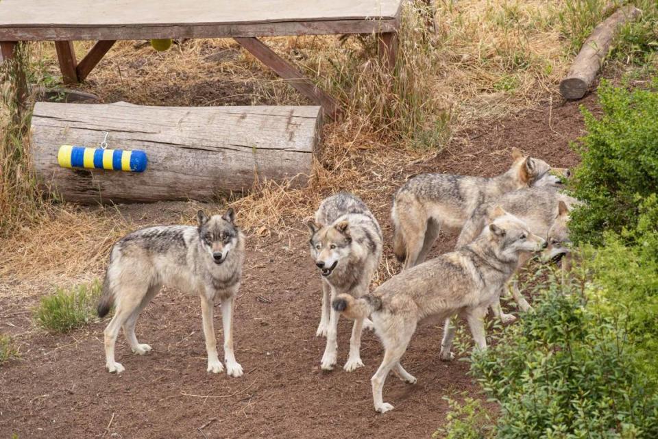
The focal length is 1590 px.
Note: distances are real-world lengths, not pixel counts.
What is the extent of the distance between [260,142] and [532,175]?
3.98 m

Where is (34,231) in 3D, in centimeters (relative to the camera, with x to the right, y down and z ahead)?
(-347, 15, 1873)

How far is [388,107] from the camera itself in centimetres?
1992

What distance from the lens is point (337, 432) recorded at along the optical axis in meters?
11.3

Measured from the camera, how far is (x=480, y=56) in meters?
23.5

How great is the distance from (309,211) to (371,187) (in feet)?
3.39

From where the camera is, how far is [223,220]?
44.1 feet

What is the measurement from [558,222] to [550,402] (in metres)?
6.09

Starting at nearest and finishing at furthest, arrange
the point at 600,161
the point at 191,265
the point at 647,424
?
the point at 647,424, the point at 600,161, the point at 191,265

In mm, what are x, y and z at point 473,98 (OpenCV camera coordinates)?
(2000, -1674, 21937)

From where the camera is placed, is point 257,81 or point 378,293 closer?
point 378,293

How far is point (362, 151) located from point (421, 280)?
8050 millimetres

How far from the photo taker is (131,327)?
14070 millimetres

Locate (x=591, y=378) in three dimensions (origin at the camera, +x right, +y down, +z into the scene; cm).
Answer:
(130, 79, 786)

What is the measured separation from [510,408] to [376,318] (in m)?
3.89

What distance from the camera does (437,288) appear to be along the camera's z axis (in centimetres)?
1192

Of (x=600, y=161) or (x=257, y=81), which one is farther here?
(x=257, y=81)

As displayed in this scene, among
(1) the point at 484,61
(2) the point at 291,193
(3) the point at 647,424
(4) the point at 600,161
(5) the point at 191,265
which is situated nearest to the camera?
(3) the point at 647,424

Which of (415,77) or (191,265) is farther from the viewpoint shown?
(415,77)

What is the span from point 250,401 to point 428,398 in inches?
58.0

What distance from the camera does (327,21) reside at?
18406 mm

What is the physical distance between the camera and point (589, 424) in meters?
7.25

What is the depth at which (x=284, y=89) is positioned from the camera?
23078mm
